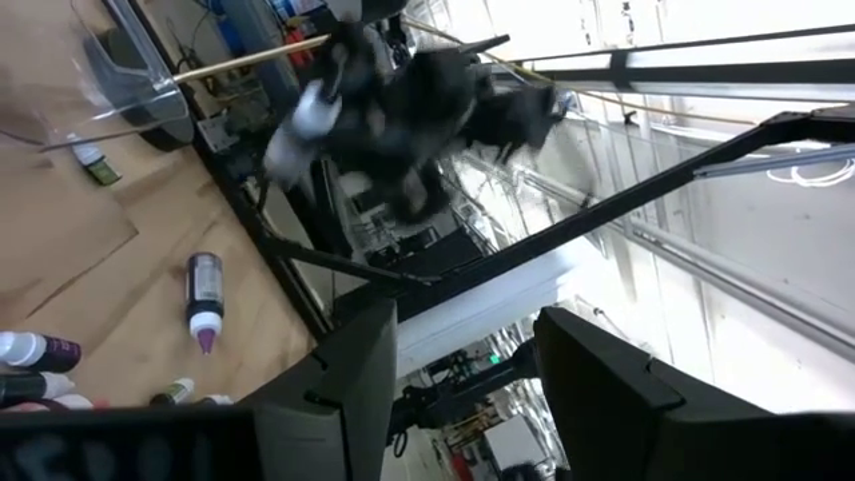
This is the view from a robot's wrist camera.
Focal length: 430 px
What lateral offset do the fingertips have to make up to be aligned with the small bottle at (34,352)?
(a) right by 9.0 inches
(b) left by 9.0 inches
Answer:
b
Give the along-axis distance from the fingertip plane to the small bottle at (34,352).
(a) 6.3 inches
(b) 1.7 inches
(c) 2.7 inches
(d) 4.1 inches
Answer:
d
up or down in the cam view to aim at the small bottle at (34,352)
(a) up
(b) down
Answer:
b
